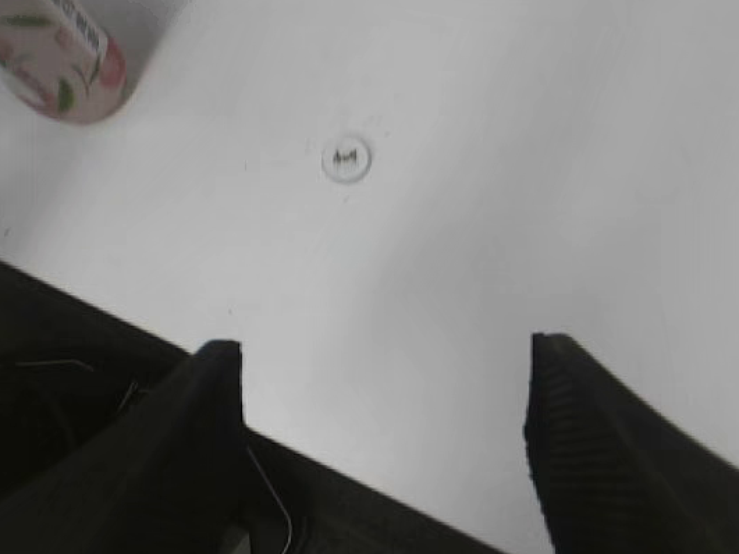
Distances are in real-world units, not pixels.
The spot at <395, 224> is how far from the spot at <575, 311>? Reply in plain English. Best guess: 0.123 m.
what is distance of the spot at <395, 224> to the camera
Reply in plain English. It's 0.423 m away.
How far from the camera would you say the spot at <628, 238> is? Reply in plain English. Roughly 0.421 m from the viewpoint.
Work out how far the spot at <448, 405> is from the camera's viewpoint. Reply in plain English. Depth: 0.412 m.
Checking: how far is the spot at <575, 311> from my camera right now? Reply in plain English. I'd estimate 0.417 m.
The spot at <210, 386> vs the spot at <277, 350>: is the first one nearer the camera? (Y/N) Y
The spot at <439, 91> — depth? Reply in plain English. That's 0.431 m.
